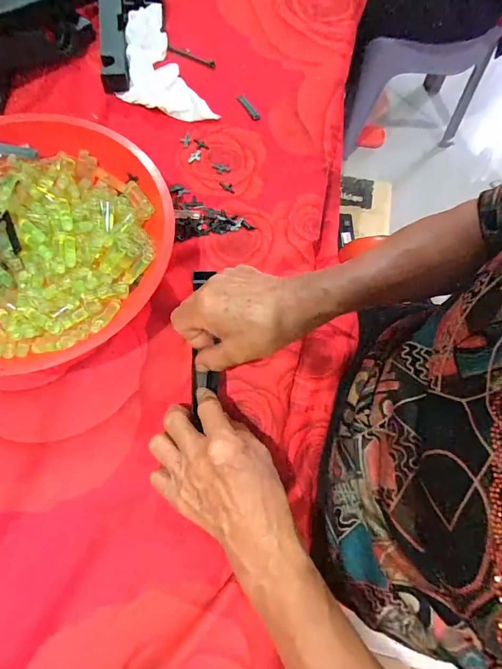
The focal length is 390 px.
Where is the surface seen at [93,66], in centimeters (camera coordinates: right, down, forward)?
(-20.1, -34.1, 48.0)

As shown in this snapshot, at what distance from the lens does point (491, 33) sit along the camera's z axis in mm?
845

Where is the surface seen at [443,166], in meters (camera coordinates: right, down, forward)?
(0.627, -0.552, 1.278)

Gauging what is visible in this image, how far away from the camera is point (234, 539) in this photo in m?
0.27

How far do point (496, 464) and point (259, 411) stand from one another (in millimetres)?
186

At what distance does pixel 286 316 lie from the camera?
0.926 ft

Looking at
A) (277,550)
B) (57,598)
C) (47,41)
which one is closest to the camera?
(277,550)

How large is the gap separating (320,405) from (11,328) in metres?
0.29

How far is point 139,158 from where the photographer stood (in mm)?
359

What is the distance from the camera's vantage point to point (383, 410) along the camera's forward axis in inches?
12.52

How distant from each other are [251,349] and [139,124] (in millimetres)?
349

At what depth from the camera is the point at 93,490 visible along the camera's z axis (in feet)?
1.02

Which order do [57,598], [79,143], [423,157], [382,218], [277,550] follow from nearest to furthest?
[277,550]
[57,598]
[79,143]
[382,218]
[423,157]

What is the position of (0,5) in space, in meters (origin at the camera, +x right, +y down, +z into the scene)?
(-0.286, -0.376, 0.425)

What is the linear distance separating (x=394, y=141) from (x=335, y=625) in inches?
48.92

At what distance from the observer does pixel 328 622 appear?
252mm

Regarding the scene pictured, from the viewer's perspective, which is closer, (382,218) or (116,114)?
(116,114)

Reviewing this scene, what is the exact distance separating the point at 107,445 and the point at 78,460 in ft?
0.08

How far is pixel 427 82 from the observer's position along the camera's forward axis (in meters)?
1.26

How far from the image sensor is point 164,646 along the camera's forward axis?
282 mm

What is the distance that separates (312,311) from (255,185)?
22.3cm

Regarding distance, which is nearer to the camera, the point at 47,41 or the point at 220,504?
the point at 220,504
